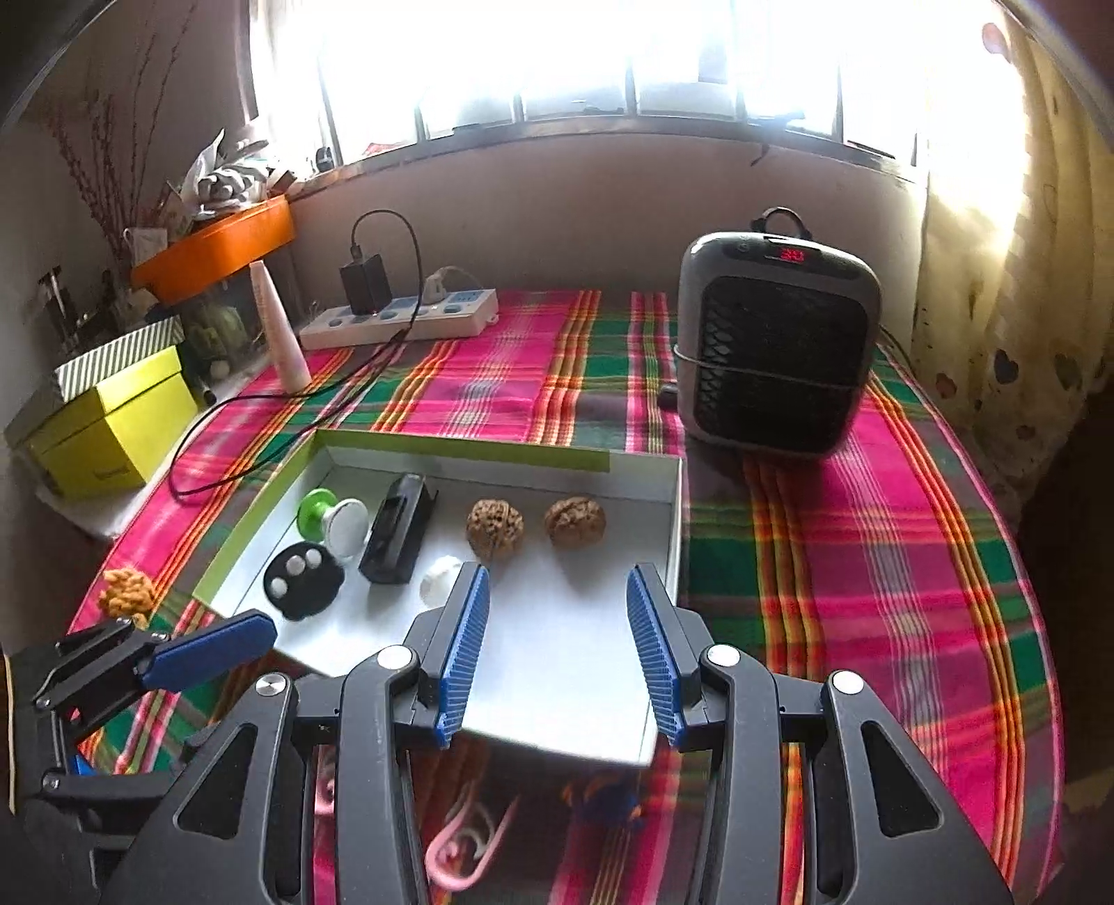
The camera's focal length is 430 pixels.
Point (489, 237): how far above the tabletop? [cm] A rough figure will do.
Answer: Approximately 7 centimeters.
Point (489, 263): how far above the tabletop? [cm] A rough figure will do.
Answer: Approximately 3 centimeters.
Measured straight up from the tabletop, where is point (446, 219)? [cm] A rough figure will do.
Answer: Approximately 10 centimeters.
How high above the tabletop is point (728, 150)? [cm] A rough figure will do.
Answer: Approximately 18 centimeters.
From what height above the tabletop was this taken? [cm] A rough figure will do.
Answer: Approximately 18 centimeters.
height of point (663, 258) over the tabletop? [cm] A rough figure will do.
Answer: Approximately 3 centimeters.
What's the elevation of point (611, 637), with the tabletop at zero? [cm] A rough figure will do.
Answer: Approximately 0 centimeters.
